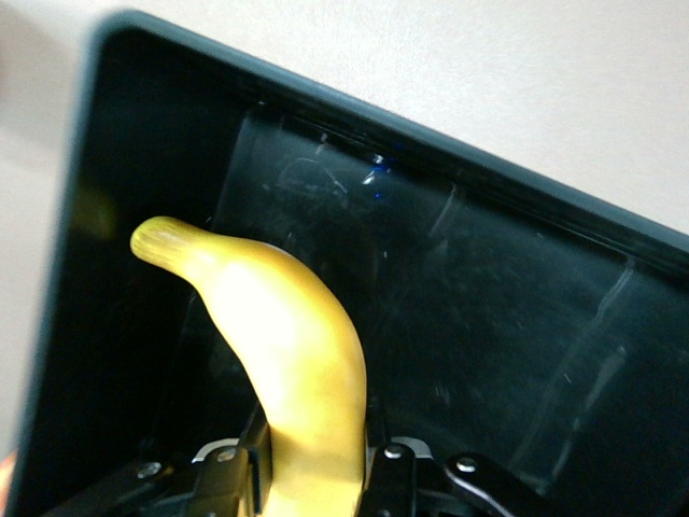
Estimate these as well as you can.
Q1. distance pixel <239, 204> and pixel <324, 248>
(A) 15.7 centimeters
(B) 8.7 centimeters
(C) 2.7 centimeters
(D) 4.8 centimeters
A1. (D)

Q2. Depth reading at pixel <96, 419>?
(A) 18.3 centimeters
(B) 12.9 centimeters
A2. (A)

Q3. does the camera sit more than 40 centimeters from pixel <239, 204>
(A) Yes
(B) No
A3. (B)

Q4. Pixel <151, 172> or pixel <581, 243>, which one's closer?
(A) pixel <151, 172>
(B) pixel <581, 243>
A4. (A)

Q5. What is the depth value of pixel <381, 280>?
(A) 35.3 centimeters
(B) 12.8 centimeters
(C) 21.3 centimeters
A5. (C)

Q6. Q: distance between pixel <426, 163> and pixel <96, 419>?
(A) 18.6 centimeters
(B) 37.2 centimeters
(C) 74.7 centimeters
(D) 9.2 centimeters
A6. (A)

